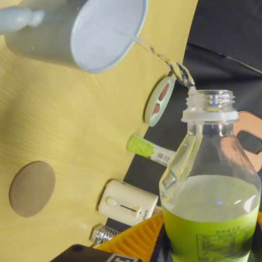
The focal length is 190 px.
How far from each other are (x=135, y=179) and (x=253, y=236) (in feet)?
2.512

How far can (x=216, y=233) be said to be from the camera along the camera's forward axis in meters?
0.079

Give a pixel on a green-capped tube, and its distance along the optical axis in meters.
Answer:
(149,149), 0.602 meters

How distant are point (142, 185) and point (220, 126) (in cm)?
78.3

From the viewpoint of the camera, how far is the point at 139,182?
2.716ft

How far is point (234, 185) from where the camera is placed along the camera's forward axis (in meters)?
0.083

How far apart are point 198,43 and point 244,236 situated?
44.32 inches

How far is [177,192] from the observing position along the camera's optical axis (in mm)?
96

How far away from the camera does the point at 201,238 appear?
0.084 meters

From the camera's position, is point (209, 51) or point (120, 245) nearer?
point (120, 245)

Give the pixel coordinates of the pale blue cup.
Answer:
(85, 24)

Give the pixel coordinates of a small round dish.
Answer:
(158, 99)

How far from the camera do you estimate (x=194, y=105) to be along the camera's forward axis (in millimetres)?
102

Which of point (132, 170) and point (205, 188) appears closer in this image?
point (205, 188)

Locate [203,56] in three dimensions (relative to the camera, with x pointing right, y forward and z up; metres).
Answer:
(0.374, 0.935, 0.490)

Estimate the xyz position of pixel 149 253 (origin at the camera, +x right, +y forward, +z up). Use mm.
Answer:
(1, 86, -79)

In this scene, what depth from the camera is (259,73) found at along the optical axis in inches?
34.60

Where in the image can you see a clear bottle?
[210, 196]

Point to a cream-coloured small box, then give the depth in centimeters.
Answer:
[127,203], 52.9 centimeters

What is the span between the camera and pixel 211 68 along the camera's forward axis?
3.005 feet

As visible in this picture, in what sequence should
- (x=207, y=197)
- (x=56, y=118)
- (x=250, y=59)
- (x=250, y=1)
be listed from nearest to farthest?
1. (x=207, y=197)
2. (x=56, y=118)
3. (x=250, y=1)
4. (x=250, y=59)

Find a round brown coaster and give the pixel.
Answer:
[32, 188]
